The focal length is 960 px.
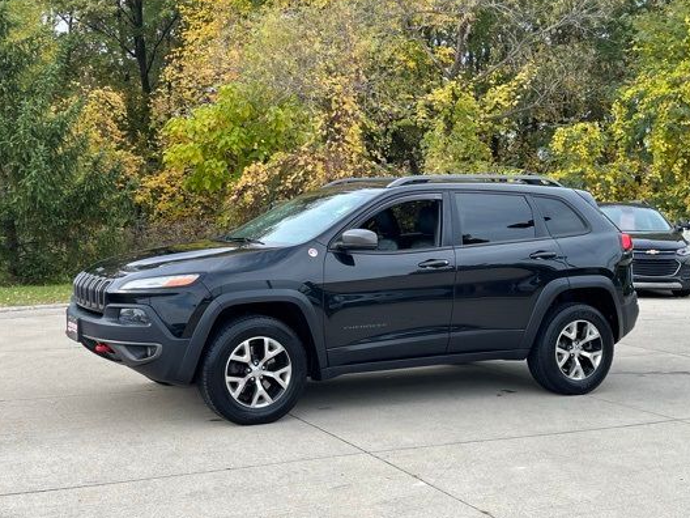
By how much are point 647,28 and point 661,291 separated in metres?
10.0

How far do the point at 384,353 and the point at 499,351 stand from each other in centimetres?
113

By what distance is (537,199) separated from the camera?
8.39 meters

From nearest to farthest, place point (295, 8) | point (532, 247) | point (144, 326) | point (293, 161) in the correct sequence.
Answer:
point (144, 326) < point (532, 247) < point (293, 161) < point (295, 8)

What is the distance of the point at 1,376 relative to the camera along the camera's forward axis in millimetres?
9119

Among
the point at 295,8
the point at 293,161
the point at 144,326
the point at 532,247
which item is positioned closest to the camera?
the point at 144,326

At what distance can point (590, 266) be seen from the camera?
831 centimetres

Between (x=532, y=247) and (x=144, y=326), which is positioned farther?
(x=532, y=247)

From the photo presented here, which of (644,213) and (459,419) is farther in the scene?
(644,213)

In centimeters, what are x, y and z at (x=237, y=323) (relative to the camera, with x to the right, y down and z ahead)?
(-78, 47, 697)

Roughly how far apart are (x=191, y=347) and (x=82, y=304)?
1110mm

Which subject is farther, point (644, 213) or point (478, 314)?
point (644, 213)

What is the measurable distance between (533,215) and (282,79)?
16566mm

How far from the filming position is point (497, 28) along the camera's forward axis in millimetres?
30242

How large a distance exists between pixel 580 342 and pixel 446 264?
60.1 inches

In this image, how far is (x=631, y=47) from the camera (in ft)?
99.3

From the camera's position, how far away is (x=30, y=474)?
18.9 ft

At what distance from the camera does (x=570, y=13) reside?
88.9 ft

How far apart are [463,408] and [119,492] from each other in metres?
3.19

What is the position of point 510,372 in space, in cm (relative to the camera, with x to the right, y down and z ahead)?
(162, 111, 940)

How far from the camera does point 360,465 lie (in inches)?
238

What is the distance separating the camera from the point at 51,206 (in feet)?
63.1

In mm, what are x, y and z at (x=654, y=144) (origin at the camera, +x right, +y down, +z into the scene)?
(7511, -2778, 23426)
